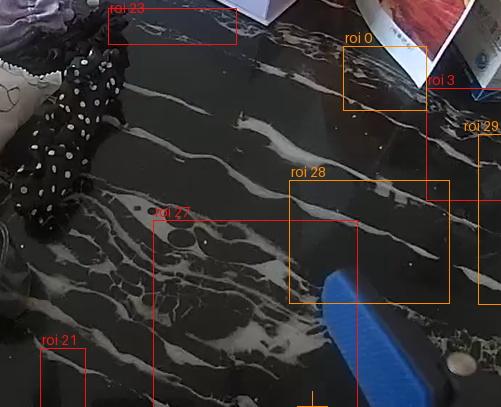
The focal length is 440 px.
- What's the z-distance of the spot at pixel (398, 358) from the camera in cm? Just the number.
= 8.4
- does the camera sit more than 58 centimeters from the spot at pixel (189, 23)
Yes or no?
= No
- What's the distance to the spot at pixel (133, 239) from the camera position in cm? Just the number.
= 19.9
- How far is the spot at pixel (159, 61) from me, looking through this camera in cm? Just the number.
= 25.7
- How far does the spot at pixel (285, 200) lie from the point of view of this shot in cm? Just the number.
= 22.6
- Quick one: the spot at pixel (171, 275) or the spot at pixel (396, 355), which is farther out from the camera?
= spot at pixel (171, 275)
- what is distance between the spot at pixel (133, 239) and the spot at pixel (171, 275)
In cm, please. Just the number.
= 2.5
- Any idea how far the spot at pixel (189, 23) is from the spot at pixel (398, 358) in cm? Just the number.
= 25.8
